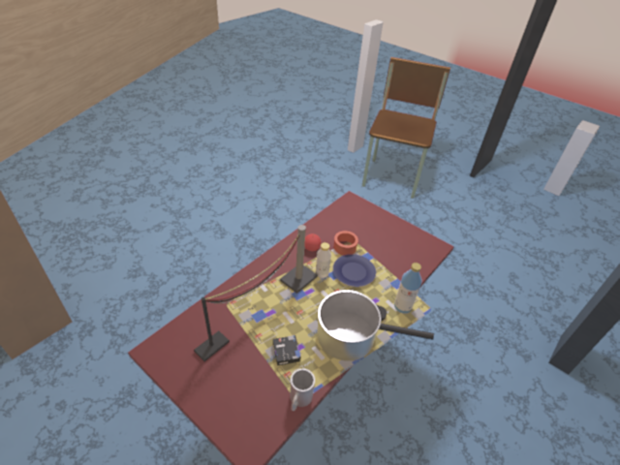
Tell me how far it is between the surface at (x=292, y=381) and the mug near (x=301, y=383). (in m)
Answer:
0.07
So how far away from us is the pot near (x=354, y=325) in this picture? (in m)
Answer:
1.46
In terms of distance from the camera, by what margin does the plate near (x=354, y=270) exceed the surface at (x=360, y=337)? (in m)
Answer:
0.22
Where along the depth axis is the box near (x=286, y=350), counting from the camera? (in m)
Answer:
1.35
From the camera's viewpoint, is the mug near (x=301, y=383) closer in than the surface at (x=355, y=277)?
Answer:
yes
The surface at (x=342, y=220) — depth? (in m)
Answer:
1.88
